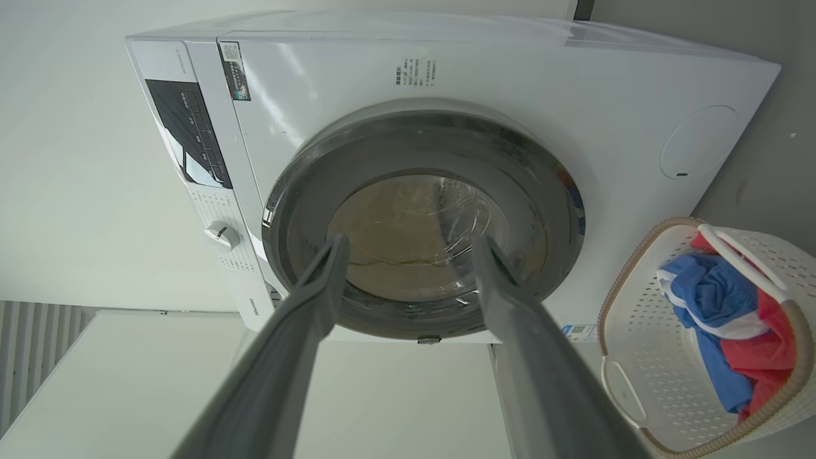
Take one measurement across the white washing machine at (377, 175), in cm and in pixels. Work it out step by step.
True size ≈ 81.7 cm
Edges: (179, 172), (710, 182)
Size in pixels = √((710 - 179)² + (182 - 172)²) = 531 px
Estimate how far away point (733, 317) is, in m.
0.333
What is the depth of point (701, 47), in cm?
39.9
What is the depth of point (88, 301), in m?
1.386
